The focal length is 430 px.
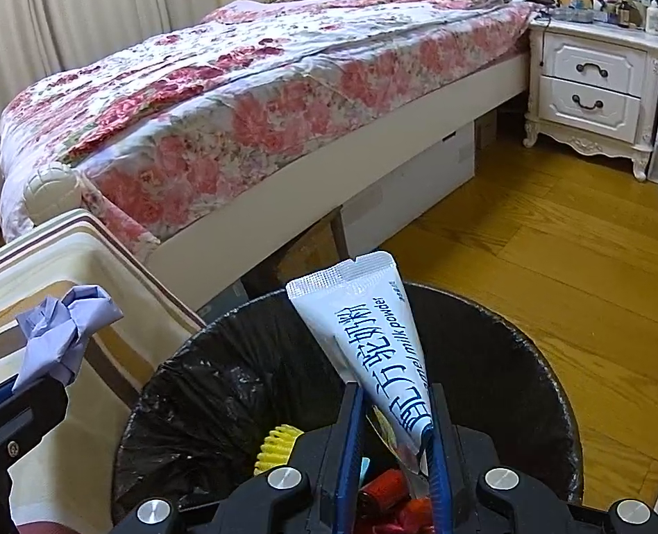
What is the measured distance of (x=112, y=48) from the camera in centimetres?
236.6

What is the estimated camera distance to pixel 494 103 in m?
1.367

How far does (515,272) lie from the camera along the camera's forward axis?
1074 millimetres

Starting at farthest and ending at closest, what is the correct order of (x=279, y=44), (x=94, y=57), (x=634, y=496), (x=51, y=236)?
(x=94, y=57) → (x=279, y=44) → (x=634, y=496) → (x=51, y=236)

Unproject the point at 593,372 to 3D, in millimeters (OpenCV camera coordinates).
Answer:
(567, 228, 780)

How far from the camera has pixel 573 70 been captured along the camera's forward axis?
1.273 meters

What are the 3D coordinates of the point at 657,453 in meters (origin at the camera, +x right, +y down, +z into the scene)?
(0.629, 0.364, 0.592)

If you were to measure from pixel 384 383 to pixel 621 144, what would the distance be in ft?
5.483

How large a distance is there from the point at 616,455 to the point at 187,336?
2.539ft

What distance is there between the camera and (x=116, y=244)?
381 millimetres

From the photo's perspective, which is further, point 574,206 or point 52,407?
point 574,206

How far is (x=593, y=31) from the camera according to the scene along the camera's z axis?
1.124m

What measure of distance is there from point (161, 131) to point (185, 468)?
0.557 m

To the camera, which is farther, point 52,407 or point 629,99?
point 629,99

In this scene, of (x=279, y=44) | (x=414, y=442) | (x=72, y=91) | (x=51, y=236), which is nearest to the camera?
(x=414, y=442)

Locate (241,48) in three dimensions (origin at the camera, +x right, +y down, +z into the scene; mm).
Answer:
(-208, -479, 849)

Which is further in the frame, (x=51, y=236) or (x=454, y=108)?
(x=454, y=108)

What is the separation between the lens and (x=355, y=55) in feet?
2.859

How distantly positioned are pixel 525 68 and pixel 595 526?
5.742ft

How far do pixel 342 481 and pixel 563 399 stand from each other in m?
0.173

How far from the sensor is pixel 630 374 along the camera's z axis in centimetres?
74.9

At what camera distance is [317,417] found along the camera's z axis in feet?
1.016

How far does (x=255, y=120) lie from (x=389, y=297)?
69.3 centimetres
